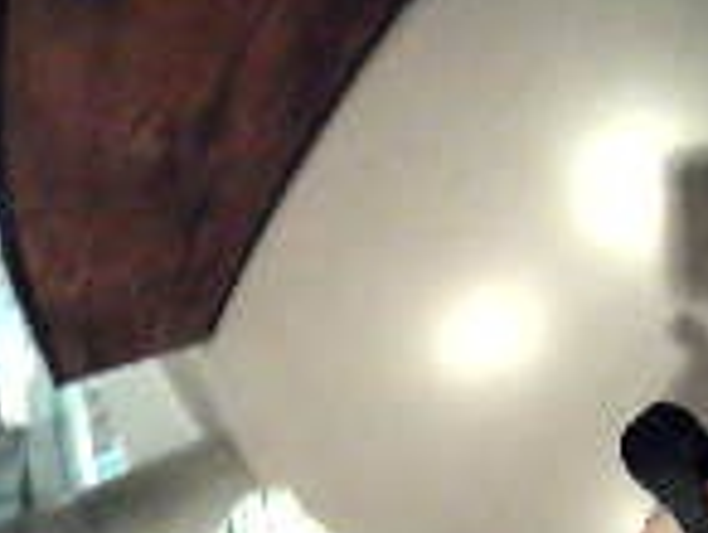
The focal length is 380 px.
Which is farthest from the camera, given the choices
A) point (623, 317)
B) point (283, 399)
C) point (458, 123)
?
point (283, 399)

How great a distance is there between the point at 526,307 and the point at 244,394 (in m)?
0.26

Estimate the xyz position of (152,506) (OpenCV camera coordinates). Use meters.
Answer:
(-1.425, 1.545, 2.104)

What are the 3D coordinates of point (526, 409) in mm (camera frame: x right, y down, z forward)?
(65, 55, 127)

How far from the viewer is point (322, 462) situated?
24.1 centimetres

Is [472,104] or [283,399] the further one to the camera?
[283,399]

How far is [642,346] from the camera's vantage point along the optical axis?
9.4cm

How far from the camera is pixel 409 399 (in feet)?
0.56

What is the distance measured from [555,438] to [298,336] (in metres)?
0.16

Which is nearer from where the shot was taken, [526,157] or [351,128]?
[526,157]

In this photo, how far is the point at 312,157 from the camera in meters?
0.20

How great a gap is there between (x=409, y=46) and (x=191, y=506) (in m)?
2.93

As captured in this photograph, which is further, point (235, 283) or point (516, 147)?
point (235, 283)

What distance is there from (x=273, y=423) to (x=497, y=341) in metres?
0.21

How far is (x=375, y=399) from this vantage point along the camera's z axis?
190 mm

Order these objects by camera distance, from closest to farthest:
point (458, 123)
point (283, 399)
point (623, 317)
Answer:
point (623, 317) < point (458, 123) < point (283, 399)

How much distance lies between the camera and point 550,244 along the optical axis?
0.12 meters

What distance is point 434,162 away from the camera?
0.479 feet

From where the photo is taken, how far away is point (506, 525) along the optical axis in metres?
0.14

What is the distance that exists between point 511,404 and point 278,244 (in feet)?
0.54

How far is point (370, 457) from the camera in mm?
202

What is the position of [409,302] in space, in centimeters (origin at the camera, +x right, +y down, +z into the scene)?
(2.4, 1.6, 16.4)

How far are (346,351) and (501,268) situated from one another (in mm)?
103
